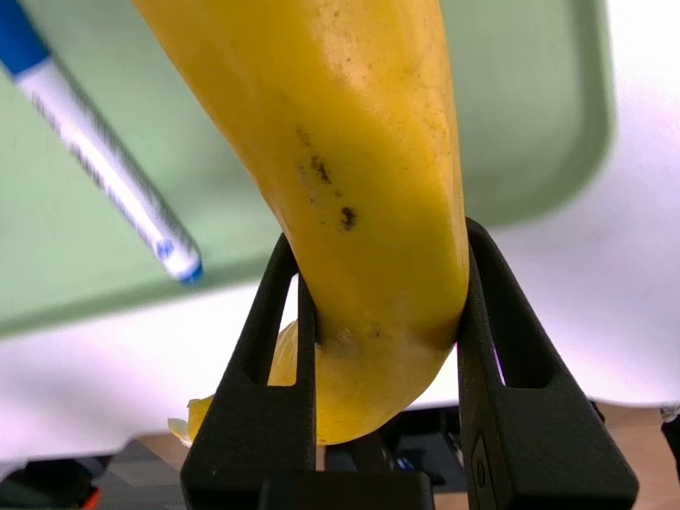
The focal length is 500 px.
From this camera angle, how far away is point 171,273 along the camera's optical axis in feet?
0.754

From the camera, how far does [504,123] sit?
17.5 centimetres

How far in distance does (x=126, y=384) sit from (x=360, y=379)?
0.933 feet

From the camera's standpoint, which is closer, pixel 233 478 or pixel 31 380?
pixel 233 478

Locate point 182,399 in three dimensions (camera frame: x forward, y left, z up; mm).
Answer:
(347, 111, -101)

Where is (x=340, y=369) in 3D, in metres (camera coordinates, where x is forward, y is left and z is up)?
(0.112, 0.000, -0.026)

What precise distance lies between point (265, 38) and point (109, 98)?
0.511ft

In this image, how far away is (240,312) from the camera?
271mm

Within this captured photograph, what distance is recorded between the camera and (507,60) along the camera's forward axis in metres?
0.160

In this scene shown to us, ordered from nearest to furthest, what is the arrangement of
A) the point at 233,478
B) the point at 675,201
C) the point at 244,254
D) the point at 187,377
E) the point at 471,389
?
the point at 233,478 < the point at 471,389 < the point at 675,201 < the point at 244,254 < the point at 187,377

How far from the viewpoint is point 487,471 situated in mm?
74

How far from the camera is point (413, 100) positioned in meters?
0.067

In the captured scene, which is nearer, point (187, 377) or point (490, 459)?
point (490, 459)

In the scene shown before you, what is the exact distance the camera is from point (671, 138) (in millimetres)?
172

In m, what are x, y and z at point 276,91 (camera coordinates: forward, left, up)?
(0.063, 0.008, 0.021)

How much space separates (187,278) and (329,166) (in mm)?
178

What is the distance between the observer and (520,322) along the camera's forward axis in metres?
0.092

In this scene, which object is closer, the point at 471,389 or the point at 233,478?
the point at 233,478

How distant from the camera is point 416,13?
0.203 ft

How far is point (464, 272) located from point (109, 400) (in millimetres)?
348

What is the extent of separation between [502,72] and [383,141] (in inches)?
4.49

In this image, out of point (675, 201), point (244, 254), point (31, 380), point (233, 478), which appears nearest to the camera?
point (233, 478)

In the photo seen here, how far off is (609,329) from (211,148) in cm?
20.3
